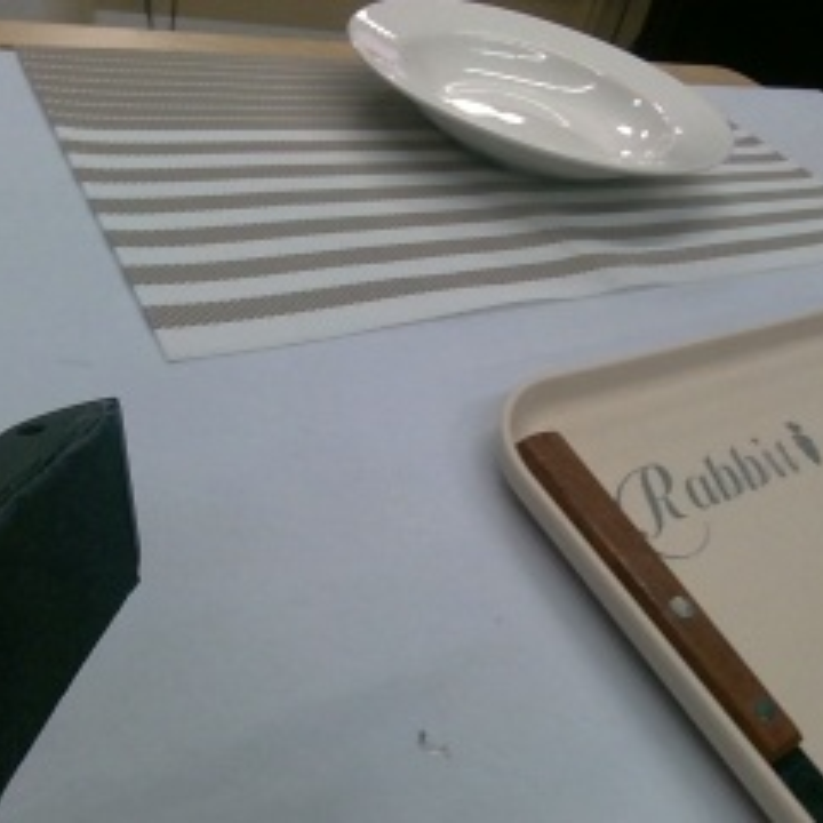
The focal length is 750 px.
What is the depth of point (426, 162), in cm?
36.2
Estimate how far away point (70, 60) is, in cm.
35.8
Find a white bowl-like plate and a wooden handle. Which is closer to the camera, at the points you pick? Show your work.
White bowl-like plate: pixel (526, 87), depth ≈ 45.0 cm
Wooden handle: pixel (632, 557), depth ≈ 18.9 cm
Comparison: 18.9 < 45.0
Answer: wooden handle
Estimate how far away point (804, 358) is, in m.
0.306
